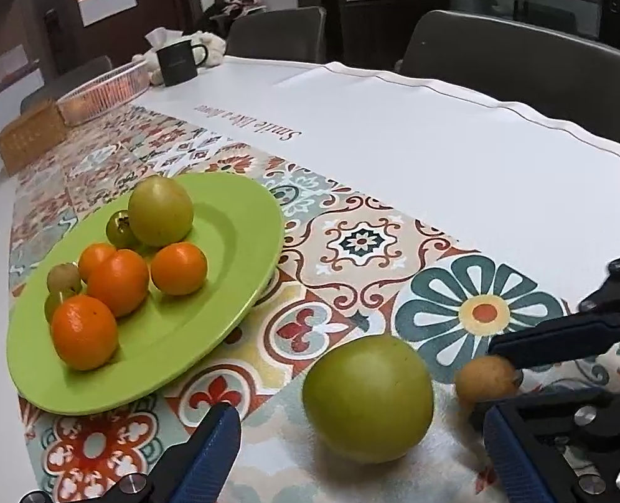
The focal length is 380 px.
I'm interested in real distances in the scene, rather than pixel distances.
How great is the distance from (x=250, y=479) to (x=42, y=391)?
0.434 ft

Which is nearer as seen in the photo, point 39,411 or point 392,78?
point 39,411

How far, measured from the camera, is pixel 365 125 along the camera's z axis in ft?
1.29

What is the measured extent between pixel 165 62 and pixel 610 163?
85.3 centimetres

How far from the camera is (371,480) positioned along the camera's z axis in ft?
0.42

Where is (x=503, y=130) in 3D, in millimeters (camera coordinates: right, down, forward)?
(200, -137, 359)

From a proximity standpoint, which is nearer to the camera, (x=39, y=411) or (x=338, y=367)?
(x=338, y=367)

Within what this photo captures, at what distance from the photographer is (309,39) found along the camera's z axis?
71.8 cm

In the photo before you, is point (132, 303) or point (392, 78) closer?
point (132, 303)

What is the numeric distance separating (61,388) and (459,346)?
0.21 meters

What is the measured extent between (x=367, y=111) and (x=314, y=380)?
1.224 ft

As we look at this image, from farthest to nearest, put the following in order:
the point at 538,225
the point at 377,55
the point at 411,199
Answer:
1. the point at 377,55
2. the point at 411,199
3. the point at 538,225

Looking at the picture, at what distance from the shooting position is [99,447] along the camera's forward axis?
0.516 ft

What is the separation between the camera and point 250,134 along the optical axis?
0.42m

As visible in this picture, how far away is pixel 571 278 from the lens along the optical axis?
0.622 feet

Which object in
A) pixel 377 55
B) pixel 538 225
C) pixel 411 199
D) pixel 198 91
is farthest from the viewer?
pixel 377 55

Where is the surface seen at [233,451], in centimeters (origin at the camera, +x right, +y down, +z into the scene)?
(-2.6, 6.0, 10.5)

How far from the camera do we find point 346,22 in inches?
69.76

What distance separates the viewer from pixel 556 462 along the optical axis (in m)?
0.07

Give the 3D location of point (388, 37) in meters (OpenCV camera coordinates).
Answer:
(0.425, -1.335, 2.060)

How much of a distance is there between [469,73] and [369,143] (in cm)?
25.6

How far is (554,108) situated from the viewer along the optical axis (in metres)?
0.40

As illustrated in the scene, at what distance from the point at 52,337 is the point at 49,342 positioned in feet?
0.18
